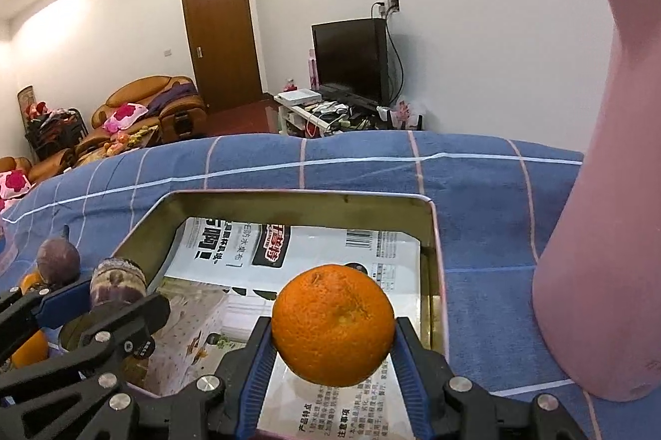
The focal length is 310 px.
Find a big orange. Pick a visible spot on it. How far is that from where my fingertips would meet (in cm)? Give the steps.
Where the fingertips would meet: pixel (333, 329), depth ≈ 12.9 cm
Big orange: pixel (331, 315), depth ≈ 9.9 cm
Forward = object depth - fingertip depth = 9.9 - 12.9 = -3.0 cm
Right of the fingertips ≈ -0.1 cm
Down from the fingertips ≈ -1.3 cm
Total distance = √(forward² + right² + down²) = √((-3.0)² + (-0.1)² + (-1.3)²) = 3.3 cm
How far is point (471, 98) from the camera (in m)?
1.02
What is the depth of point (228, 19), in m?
3.15
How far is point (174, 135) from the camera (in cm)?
279.4
